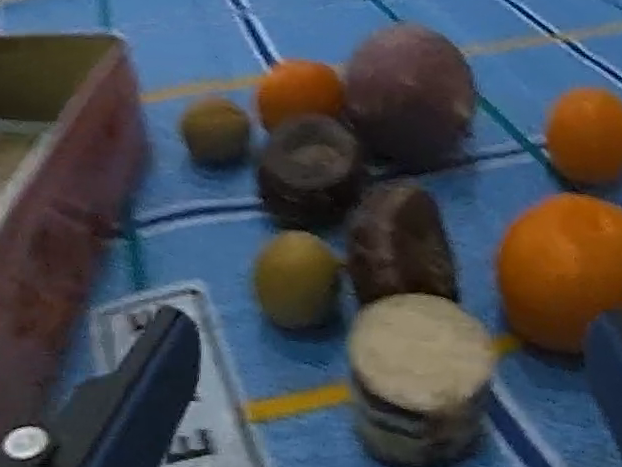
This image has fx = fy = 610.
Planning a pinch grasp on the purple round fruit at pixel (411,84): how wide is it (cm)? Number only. 4.5
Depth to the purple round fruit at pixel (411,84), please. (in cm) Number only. 20.1
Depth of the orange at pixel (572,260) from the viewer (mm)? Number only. 149
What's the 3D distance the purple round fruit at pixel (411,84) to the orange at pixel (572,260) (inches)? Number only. 3.2
